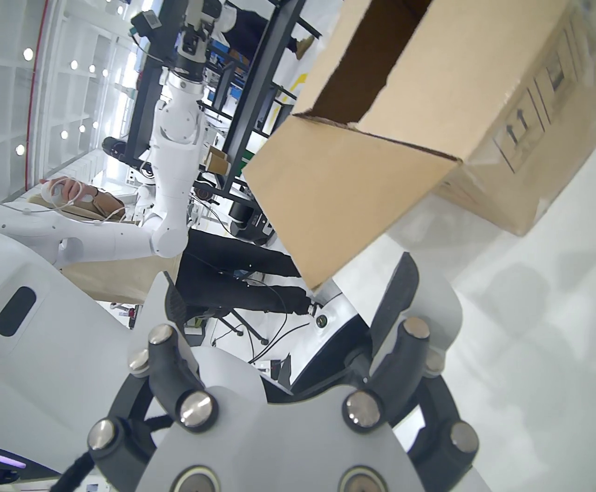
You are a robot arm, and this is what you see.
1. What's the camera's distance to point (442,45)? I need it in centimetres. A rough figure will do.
15 centimetres
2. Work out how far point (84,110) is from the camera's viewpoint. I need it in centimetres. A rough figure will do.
397 centimetres
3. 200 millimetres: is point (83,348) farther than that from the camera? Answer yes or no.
Yes
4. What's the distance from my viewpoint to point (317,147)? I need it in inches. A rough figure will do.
10 inches
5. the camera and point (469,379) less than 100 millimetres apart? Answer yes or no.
No
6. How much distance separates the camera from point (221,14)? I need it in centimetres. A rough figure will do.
43 centimetres
